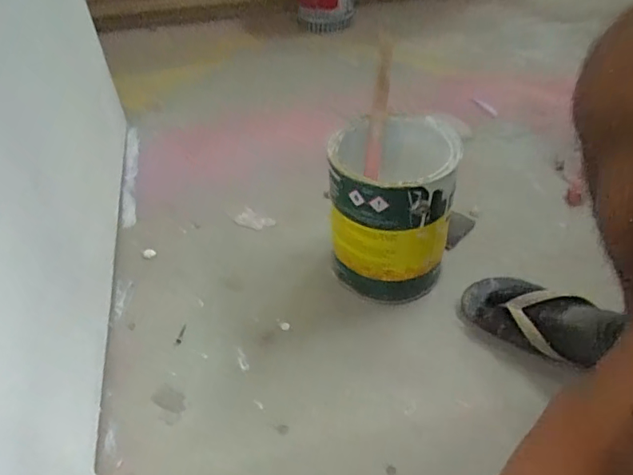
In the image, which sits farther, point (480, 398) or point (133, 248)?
point (133, 248)

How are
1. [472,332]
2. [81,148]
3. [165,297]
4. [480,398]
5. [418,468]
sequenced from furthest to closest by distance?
[81,148] > [165,297] > [472,332] > [480,398] > [418,468]

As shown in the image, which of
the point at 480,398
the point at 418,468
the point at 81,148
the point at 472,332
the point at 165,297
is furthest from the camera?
the point at 81,148

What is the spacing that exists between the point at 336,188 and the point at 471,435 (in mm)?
320

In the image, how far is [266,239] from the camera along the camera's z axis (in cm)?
79.4

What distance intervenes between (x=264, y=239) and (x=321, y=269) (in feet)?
0.396

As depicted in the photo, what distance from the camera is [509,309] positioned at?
62.6 centimetres

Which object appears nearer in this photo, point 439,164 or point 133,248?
point 439,164

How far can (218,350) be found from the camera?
0.640 metres

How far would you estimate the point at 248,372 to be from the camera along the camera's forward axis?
0.614 m

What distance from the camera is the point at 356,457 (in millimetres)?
530

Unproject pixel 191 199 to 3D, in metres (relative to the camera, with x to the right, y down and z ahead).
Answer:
(-0.222, -0.067, 0.866)

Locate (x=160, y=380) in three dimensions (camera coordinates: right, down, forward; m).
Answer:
(-0.196, 0.179, 0.612)

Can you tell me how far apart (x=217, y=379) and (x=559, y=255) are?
1.902 ft

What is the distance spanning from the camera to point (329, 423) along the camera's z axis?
559 mm

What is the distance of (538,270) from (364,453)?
1.474 feet

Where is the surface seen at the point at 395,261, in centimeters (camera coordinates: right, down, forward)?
(10.1, 3.0, 62.5)

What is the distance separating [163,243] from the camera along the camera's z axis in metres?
0.787

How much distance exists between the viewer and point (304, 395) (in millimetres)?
589

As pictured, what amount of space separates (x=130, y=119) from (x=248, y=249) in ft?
1.638

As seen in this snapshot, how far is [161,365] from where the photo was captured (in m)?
0.630

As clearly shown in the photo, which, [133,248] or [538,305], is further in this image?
[133,248]

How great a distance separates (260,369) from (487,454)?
279 millimetres
